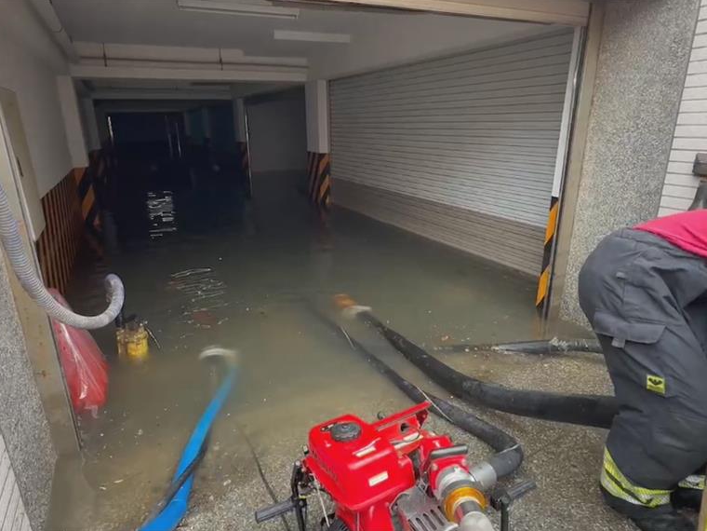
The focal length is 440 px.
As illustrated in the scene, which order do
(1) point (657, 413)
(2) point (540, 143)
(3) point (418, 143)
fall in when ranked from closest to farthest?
(1) point (657, 413) < (2) point (540, 143) < (3) point (418, 143)

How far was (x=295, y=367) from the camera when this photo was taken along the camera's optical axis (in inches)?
120

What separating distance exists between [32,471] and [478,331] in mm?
2936

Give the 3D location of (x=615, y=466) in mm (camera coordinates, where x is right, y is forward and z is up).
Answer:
(1017, 1771, -781)

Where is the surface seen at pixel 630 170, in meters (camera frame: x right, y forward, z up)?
(1.85, 3.05, 0.63)

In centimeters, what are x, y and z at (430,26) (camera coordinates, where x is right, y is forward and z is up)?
(82, 482, 258)

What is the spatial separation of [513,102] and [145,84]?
27.7 ft

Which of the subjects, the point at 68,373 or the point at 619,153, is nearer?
the point at 68,373

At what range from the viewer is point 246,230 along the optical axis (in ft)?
22.2

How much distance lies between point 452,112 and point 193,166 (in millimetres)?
14972

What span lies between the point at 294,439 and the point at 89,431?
113cm

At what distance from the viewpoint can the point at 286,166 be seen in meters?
13.9

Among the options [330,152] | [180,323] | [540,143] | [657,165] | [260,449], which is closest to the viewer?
[260,449]

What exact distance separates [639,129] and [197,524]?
11.1 feet

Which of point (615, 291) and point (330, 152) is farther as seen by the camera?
point (330, 152)

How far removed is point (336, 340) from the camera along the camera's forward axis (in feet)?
11.2

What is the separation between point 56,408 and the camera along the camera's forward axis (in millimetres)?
2093

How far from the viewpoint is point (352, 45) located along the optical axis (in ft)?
21.0

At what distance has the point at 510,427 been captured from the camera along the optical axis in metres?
2.38

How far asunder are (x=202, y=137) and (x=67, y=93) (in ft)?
54.7

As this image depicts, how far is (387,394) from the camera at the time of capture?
271cm

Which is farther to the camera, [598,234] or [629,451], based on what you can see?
[598,234]

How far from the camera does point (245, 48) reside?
6.85 meters
